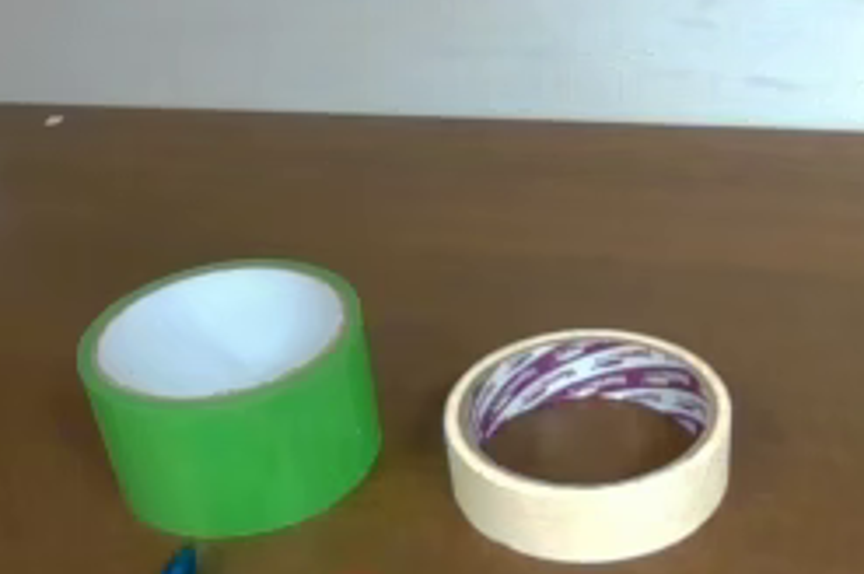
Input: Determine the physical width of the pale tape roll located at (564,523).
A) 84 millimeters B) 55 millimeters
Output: A
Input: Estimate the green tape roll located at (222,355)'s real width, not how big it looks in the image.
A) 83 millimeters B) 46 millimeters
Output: A
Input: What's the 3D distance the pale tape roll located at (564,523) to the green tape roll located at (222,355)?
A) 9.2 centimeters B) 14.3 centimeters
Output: B
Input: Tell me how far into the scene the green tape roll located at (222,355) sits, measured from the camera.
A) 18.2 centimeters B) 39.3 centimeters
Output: B
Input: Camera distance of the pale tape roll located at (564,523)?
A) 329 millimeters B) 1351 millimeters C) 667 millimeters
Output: A
